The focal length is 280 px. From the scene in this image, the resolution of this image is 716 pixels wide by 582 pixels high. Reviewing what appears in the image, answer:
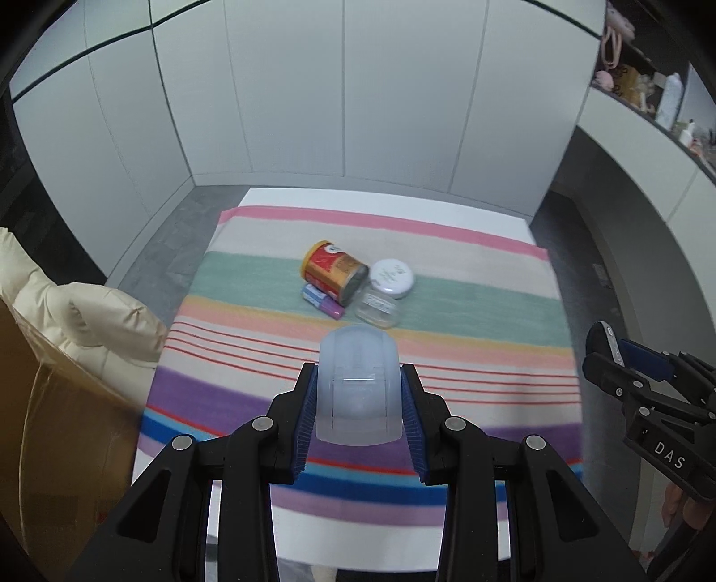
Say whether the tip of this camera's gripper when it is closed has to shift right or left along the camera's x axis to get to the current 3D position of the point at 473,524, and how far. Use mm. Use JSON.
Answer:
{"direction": "right", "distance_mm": 25}

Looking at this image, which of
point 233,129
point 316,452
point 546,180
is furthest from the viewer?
point 233,129

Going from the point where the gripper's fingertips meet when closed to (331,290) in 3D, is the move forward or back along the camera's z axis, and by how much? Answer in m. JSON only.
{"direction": "forward", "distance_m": 0.174}

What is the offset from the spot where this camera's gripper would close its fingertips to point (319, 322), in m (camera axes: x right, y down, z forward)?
(-0.042, -0.011, 0.191)

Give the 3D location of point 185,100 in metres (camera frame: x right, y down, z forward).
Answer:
(-0.806, -0.955, 0.840)

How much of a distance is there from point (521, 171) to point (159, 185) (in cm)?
167.4

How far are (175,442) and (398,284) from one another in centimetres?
30.0

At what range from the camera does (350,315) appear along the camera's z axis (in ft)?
1.075

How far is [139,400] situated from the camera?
294 millimetres

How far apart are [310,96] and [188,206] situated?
84.5 cm

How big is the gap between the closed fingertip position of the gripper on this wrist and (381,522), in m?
0.193

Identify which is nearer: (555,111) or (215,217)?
(555,111)

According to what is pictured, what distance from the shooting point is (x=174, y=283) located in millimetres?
925

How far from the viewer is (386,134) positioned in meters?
0.933

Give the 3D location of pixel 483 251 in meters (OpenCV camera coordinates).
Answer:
(0.200, -0.080, 0.394)

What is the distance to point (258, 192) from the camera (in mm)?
470

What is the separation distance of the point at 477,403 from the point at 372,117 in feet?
3.363

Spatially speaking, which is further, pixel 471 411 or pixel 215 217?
pixel 215 217

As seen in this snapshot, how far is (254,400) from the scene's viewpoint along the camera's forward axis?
0.268 m

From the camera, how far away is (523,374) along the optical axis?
0.286m

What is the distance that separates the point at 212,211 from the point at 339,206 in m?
1.022

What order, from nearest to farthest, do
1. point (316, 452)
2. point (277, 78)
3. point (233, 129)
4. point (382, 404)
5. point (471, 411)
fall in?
1. point (382, 404)
2. point (316, 452)
3. point (471, 411)
4. point (277, 78)
5. point (233, 129)

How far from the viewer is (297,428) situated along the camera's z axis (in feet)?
0.252

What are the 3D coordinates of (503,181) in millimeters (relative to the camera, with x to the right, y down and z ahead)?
(628, -517, 965)

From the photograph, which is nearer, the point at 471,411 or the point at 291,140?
the point at 471,411

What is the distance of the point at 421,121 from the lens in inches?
33.50
